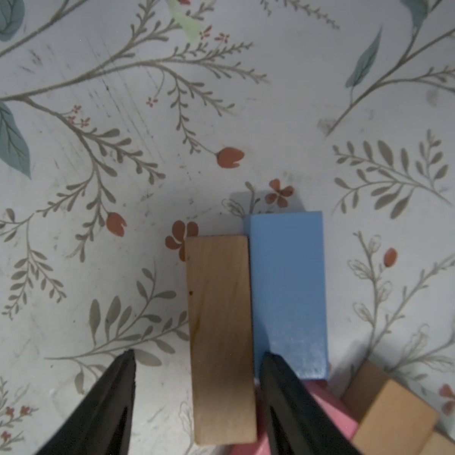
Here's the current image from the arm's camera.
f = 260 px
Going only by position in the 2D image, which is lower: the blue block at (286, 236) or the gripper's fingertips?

The gripper's fingertips.

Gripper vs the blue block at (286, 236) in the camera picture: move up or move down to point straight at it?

Up.

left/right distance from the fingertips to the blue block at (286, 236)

Right by 32 mm.

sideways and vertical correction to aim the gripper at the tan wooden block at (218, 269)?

Right by 6 mm / up by 28 mm.

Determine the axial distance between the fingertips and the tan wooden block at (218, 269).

19 mm.

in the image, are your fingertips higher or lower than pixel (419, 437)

Higher.

